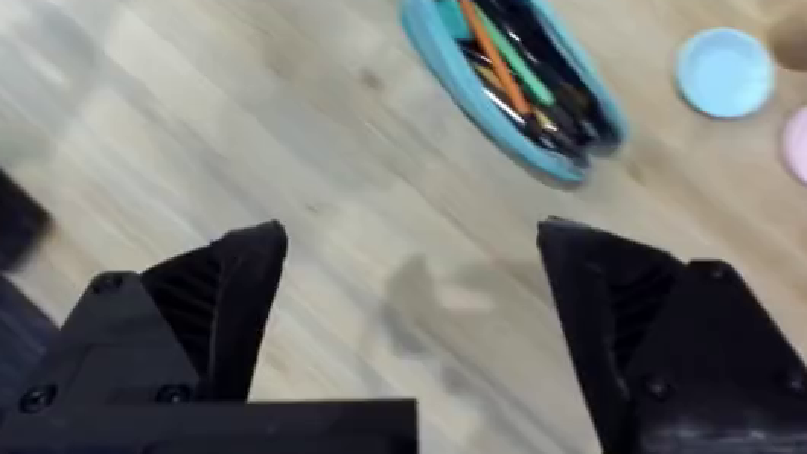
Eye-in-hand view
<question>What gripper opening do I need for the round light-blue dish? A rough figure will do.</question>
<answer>3 inches.</answer>
